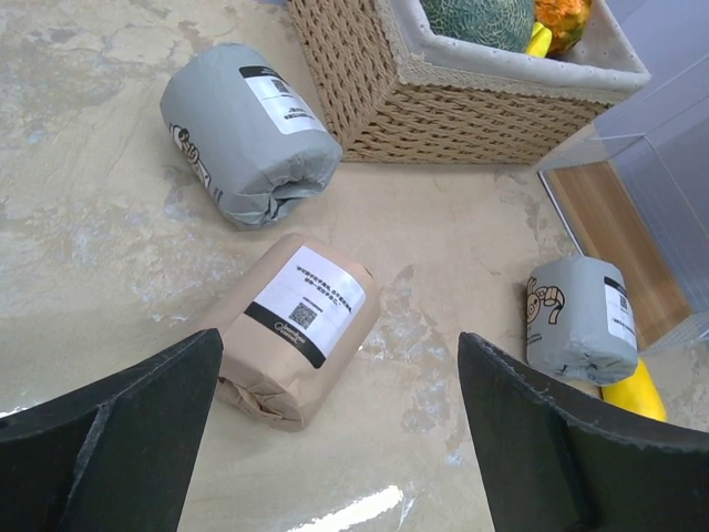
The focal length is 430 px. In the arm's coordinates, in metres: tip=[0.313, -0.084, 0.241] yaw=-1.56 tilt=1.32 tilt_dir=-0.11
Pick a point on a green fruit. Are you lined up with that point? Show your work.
Green fruit: at (501, 24)
Going straight down, the gripper lands at: (241, 405)
Error right in the image ≈ 0.167 m
Error up in the image ≈ 0.322 m
Image right, in the arm's axes = (cos(yaw), sin(yaw)) = (cos(-1.56), sin(-1.56)) = (0.011, -1.000)
Image up, in the arm's axes = (-sin(yaw), cos(yaw)) = (1.000, 0.011)
Move = error right × image right + error up × image up = 0.167 × (0.011, -1.000) + 0.322 × (1.000, 0.011) = (0.324, -0.163) m
New position = tip + move = (0.313, -0.084) + (0.324, -0.163) = (0.637, -0.247) m
Length of the move = √(0.324² + (-0.163)²) = 0.363 m
Lined up (within 0.02 m)? 0.363 ≥ 0.02, so no
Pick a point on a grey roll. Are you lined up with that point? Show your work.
Grey roll: at (261, 154)
Going straight down, the gripper lands at: (241, 405)
Error right in the image ≈ -0.012 m (measured parallel to the ground, though from here the point appears right of the landing spot)
Error up in the image ≈ 0.178 m
Image right, in the arm's axes = (cos(yaw), sin(yaw)) = (cos(-1.56), sin(-1.56)) = (0.011, -1.000)
Image up, in the arm's axes = (-sin(yaw), cos(yaw)) = (1.000, 0.011)
Move = error right × image right + error up × image up = -0.012 × (0.011, -1.000) + 0.178 × (1.000, 0.011) = (0.178, 0.014) m
New position = tip + move = (0.313, -0.084) + (0.178, 0.014) = (0.491, -0.070) m
Length of the move = √(0.178² + 0.014²) = 0.179 m
Lined up (within 0.02 m)? 0.179 ≥ 0.02, so no
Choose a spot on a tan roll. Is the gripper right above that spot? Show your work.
Tan roll: at (299, 315)
Going straight down, the gripper lands at: (241, 405)
Error right in the image ≈ 0.023 m
Error up in the image ≈ 0.053 m
Image right, in the arm's axes = (cos(yaw), sin(yaw)) = (cos(-1.56), sin(-1.56)) = (0.011, -1.000)
Image up, in the arm's axes = (-sin(yaw), cos(yaw)) = (1.000, 0.011)
Move = error right × image right + error up × image up = 0.023 × (0.011, -1.000) + 0.053 × (1.000, 0.011) = (0.053, -0.022) m
New position = tip + move = (0.313, -0.084) + (0.053, -0.022) = (0.366, -0.106) m
Length of the move = √(0.053² + (-0.022)²) = 0.057 m
Lined up (within 0.02 m)? 0.057 ≥ 0.02, so no
